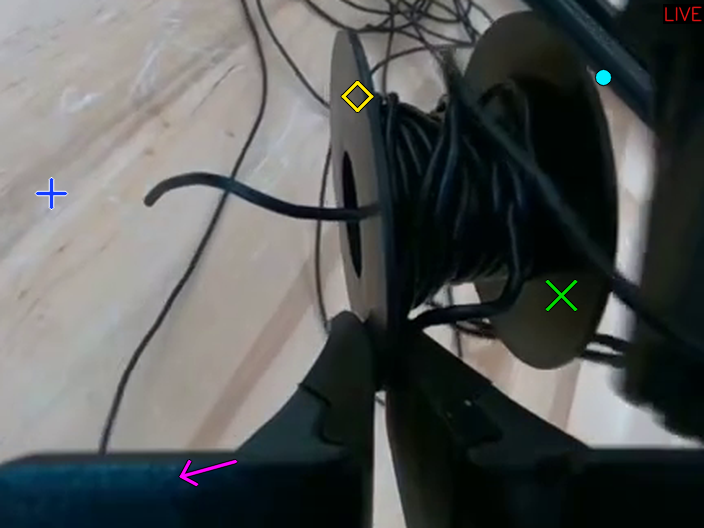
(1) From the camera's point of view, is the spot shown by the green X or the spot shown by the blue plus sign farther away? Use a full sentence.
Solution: Looking at the spot shown by the blue plus sign and the spot shown by the green X, the one further back is the spot shown by the blue plus sign.
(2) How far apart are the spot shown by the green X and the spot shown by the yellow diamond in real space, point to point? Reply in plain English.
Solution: Straight-line distance, the spot shown by the green X to the spot shown by the yellow diamond: 2.3 in.
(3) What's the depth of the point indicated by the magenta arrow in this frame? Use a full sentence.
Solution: The camera is separated from the point indicated by the magenta arrow by 1.3 in.
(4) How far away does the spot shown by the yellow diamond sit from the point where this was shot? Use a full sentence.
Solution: From the viewpoint of this photo, the spot shown by the yellow diamond is 4.1 in away.
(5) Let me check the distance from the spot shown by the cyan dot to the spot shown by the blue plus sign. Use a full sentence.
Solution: Taking depth into account, the spot shown by the cyan dot and the spot shown by the blue plus sign are 17.7 in apart.
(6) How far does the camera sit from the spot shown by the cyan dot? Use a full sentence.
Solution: Seen from the camera, the spot shown by the cyan dot lies at a depth of 18.3 in.
